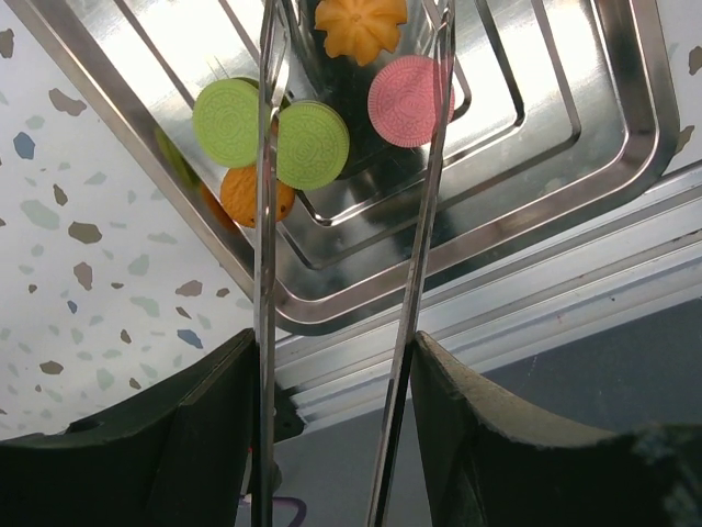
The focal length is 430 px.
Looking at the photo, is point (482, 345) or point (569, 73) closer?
point (569, 73)

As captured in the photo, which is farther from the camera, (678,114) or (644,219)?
(644,219)

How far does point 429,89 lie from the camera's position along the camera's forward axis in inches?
8.42

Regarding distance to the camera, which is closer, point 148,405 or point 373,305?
point 148,405

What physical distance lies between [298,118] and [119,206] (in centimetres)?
13.0

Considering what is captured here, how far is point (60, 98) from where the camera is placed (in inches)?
9.06

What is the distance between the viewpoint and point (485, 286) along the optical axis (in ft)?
0.91

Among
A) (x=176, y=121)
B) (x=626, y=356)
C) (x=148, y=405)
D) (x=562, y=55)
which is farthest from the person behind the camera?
(x=626, y=356)

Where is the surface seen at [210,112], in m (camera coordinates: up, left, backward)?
(0.079, 0.076, -0.218)

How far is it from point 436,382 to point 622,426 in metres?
0.31

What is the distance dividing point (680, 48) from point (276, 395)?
329mm

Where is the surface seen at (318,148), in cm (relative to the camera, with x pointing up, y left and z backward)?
(6.2, 2.1, -22.5)

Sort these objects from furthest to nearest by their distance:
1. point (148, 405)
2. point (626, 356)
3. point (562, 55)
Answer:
1. point (626, 356)
2. point (562, 55)
3. point (148, 405)

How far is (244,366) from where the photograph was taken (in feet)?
0.39

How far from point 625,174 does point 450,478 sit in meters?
0.21

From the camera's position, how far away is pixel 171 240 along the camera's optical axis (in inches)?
10.68

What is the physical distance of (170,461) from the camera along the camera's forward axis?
0.238 ft

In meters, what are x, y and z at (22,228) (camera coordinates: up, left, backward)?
(0.025, 0.216, -0.272)

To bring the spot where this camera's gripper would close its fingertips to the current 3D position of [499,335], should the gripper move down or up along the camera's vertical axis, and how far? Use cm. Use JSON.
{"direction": "down", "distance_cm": 2.3}

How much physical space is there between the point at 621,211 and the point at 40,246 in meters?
0.36

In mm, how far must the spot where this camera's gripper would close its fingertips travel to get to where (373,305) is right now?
131

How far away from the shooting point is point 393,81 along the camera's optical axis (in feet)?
0.70

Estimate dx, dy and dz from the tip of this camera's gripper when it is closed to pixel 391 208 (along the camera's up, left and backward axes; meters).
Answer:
(0.059, -0.028, -0.105)

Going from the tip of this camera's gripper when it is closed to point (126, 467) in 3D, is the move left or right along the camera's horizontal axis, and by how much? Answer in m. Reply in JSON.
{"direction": "left", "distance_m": 0.024}

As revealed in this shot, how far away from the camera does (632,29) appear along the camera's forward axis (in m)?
0.20

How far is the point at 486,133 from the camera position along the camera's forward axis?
23.0cm

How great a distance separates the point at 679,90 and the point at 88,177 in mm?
329
